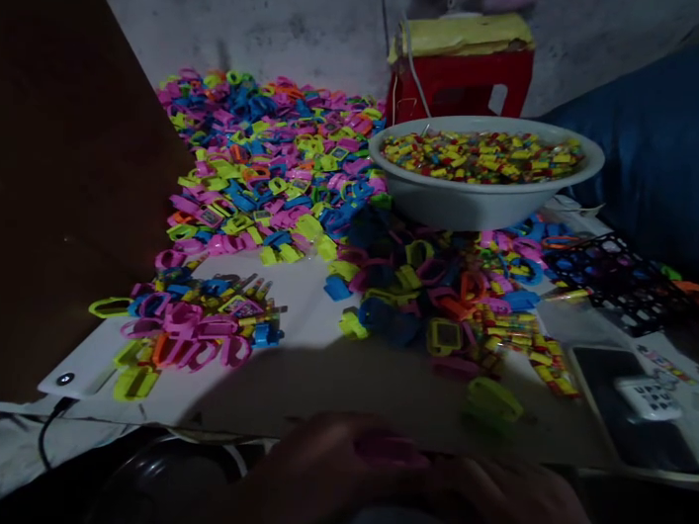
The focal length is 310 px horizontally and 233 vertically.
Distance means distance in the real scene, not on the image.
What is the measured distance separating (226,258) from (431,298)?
0.394 m

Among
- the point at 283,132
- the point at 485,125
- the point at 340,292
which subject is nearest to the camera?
the point at 340,292

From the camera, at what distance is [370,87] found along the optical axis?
3.533ft

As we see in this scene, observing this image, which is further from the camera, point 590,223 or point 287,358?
point 590,223

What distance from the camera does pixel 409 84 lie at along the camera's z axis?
2.258 feet

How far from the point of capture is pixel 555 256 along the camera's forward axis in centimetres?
50.9

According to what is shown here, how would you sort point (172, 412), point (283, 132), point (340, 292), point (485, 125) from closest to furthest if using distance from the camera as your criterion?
point (172, 412) < point (340, 292) < point (485, 125) < point (283, 132)

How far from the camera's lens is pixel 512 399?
351 mm

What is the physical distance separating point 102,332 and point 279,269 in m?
0.290

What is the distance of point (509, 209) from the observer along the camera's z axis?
1.737 feet

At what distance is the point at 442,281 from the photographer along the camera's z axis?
45.6 centimetres

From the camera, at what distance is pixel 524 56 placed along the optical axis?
661 mm

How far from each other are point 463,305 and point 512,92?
0.655 m

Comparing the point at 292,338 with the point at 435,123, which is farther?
the point at 435,123

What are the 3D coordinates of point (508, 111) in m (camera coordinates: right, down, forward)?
(0.353, -0.445, 0.723)

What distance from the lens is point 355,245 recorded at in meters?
0.571

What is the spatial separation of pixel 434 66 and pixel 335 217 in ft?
1.582

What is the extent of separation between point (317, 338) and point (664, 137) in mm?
659

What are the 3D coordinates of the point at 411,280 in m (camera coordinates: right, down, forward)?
(0.093, 0.038, 0.472)

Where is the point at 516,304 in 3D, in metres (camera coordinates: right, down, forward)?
(0.257, 0.088, 0.490)

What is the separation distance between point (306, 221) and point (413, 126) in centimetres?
32.6

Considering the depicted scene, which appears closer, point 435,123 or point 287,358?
point 287,358

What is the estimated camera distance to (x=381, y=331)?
42.9 centimetres
